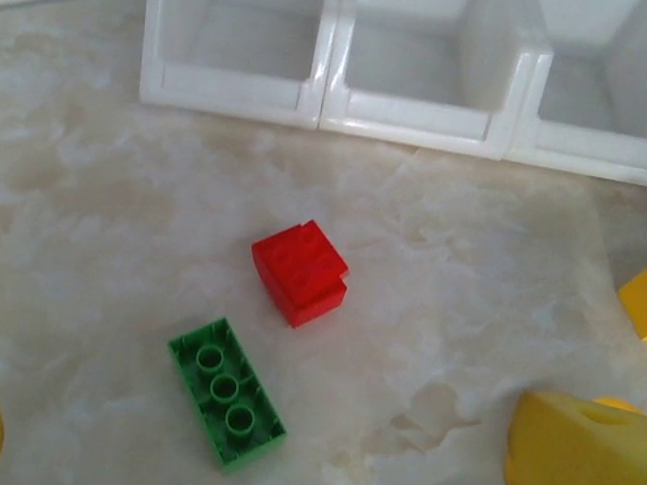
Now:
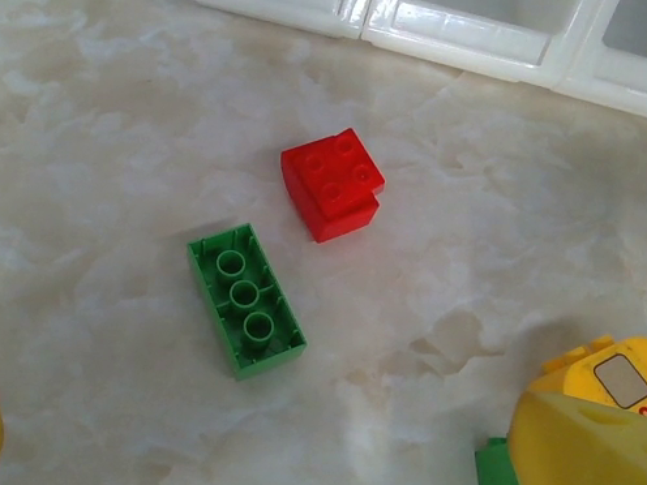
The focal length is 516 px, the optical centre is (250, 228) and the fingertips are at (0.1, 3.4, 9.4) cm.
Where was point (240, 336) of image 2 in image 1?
[223, 429]
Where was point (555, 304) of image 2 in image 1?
[525, 367]
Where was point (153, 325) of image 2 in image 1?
[138, 425]
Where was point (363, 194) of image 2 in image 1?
[329, 281]
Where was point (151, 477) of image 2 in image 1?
out of view
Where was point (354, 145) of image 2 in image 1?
[316, 236]
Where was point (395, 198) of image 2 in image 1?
[365, 276]
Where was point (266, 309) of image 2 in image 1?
[247, 400]
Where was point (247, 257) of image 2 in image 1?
[225, 350]
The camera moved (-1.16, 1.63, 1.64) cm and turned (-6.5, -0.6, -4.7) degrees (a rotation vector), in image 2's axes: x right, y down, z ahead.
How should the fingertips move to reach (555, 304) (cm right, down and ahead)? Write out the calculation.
In image 1: (525, 367)
Lens distortion: small
With the camera's turn undone = (525, 367) rotated by (6.5, 0.6, 4.7) degrees = (515, 328)
Disparity in x = 515 - 555 = -40 px
Pixels from centre = 515 - 250 = 265 px
Depth = (focal length * move right - pixels from centre * move ahead) / disparity = (516 * (-1.16) - 265 * 1.64) / (-40) = (-598.56 - 434.6) / (-40) = -1033.16 / (-40) = 25.8 cm
Right of the camera ~ 15.4 cm
Down from the camera ~ 3.9 cm
From the fingertips = (right, down, depth) - fingertips = (15.4, 3.9, 25.8) - (0.1, 3.4, 9.4) = (15.3, 0.5, 16.4) cm
Between the fingers? no
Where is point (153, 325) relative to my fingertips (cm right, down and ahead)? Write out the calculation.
In image 1: (138, 425)
Lens distortion: small
With the camera's turn undone = (138, 425) rotated by (6.5, 0.6, 4.7) degrees = (135, 351)
Disparity in y = 351 - 325 = 26 px
Pixels from centre = 351 - 228 = 123 px
Depth = (focal length * move down - pixels from centre * move ahead) / disparity = (516 * 1.63 - 123 * 1.64) / 26 = (841.08 - 201.72) / 26 = 639.36 / 26 = 24.6 cm
Right of the camera = (x - centre x) * depth / focal length = (153 - 250) * 24.6 / 516 = -4.6 cm
Down from the camera = (y - centre y) * depth / focal length = (325 - 228) * 24.6 / 516 = 4.6 cm
From the fingertips = (right, down, depth) - fingertips = (-4.6, 4.6, 24.6) - (0.1, 3.4, 9.4) = (-4.7, 1.2, 15.2) cm
Between the fingers? no
